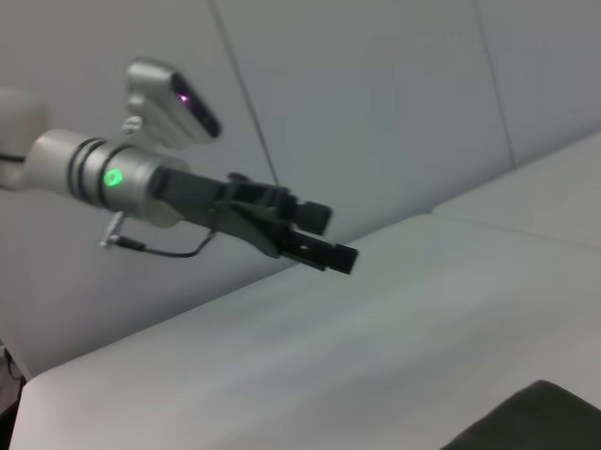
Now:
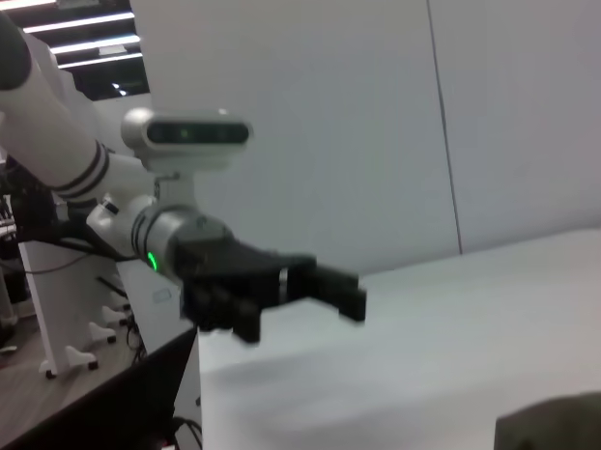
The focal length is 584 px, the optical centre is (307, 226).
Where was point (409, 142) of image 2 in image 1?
[228, 158]
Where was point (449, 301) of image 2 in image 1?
[274, 336]
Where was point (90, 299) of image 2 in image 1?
out of view
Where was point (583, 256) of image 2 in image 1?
[405, 255]
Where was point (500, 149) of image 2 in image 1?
[323, 149]
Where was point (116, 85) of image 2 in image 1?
out of view
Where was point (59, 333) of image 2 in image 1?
out of view
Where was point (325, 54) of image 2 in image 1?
[116, 79]
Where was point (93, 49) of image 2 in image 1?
out of view
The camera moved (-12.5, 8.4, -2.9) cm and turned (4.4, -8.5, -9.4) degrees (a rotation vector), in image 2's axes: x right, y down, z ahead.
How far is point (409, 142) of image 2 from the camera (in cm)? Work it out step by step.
Same point in image 1: (228, 158)
Lens distortion: small
Without the rotation = (228, 158) rotated by (-4.4, 8.5, 9.4) degrees = (323, 199)
Parallax in x = 323 - 409 = -86 px
Pixels from centre = 323 - 307 = 16 px
Depth = (focal length * move right - pixels from centre * move ahead) / parallax = (584 * (-12.5) - 16 * (-2.9)) / (-86) = (-7300 - (-46.4)) / (-86) = -7253.6 / (-86) = 84.3 cm
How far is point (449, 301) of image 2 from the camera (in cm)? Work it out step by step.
Same point in image 1: (274, 336)
Lens distortion: small
Without the rotation = (274, 336) rotated by (-4.4, 8.5, 9.4) degrees = (339, 383)
Parallax in x = 339 - 449 = -110 px
Pixels from centre = 339 - 307 = 32 px
Depth = (focal length * move right - pixels from centre * move ahead) / parallax = (584 * (-12.5) - 32 * (-2.9)) / (-110) = (-7300 - (-92.8)) / (-110) = -7207.2 / (-110) = 65.5 cm
